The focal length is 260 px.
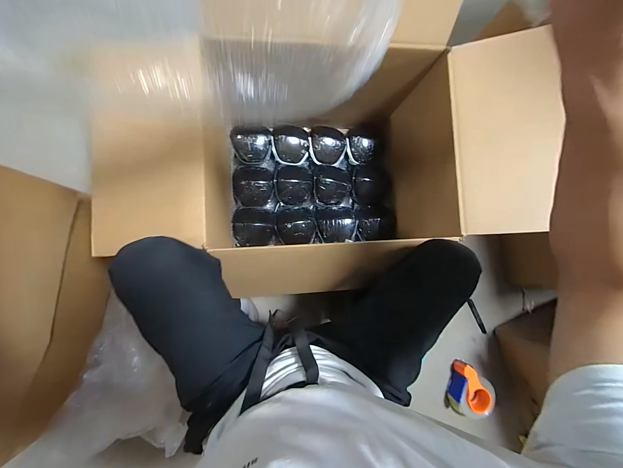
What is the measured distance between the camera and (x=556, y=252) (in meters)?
0.29

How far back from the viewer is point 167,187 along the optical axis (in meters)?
0.47

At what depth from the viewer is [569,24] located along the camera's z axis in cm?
16.3

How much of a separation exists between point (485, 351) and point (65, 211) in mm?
1255

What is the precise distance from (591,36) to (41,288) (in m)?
0.77

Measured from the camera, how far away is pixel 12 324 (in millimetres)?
433

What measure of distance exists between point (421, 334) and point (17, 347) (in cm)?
71.4

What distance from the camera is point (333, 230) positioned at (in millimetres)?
785

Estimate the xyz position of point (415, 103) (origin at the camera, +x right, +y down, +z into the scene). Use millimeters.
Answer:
(269, -338, 679)

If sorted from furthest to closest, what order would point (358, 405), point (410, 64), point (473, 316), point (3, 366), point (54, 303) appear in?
1. point (473, 316)
2. point (410, 64)
3. point (54, 303)
4. point (3, 366)
5. point (358, 405)

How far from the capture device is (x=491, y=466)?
20.7 centimetres

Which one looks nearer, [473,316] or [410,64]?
[410,64]

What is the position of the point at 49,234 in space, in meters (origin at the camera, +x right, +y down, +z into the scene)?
(-0.478, 0.000, 0.478)

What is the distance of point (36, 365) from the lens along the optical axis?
50.2 cm

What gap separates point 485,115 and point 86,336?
3.359ft

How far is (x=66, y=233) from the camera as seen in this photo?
0.52 meters

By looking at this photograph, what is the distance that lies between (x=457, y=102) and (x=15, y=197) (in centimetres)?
81.7

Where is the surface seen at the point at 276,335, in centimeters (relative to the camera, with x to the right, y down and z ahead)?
(-7.2, 20.9, 54.0)

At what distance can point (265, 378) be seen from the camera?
1.496ft

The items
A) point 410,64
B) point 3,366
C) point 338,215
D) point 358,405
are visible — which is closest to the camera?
point 358,405

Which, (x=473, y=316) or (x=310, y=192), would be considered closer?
(x=310, y=192)

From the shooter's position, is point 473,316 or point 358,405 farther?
point 473,316

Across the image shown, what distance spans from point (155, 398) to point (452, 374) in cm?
92.6
